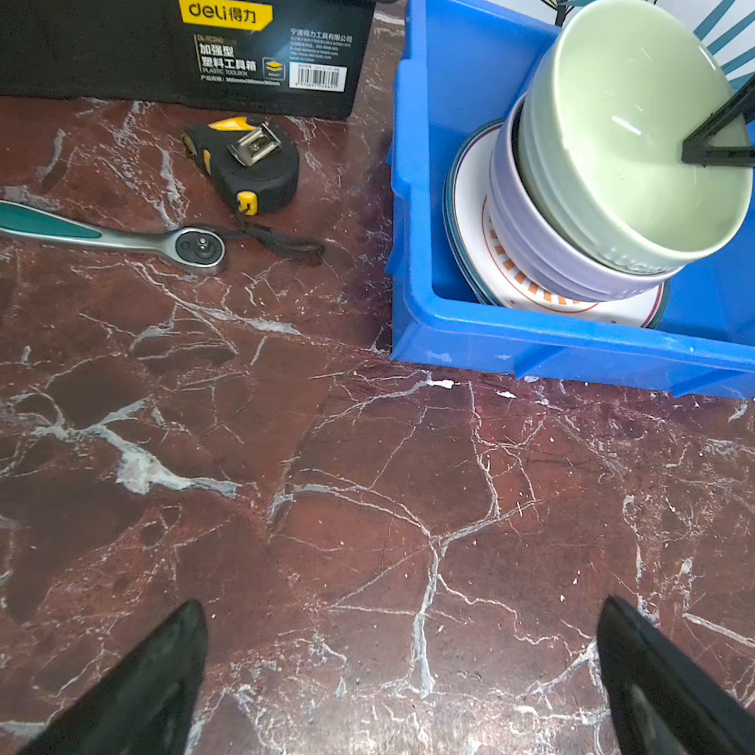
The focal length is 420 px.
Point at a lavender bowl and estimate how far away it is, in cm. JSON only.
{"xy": [547, 258], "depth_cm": 26.6}
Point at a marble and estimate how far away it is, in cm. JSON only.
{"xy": [94, 438], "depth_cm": 24.4}
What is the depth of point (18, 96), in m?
0.290
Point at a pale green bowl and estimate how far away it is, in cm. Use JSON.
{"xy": [631, 82], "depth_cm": 29.1}
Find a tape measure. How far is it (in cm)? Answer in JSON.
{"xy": [245, 153], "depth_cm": 29.0}
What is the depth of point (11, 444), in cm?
23.2
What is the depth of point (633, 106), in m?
0.299
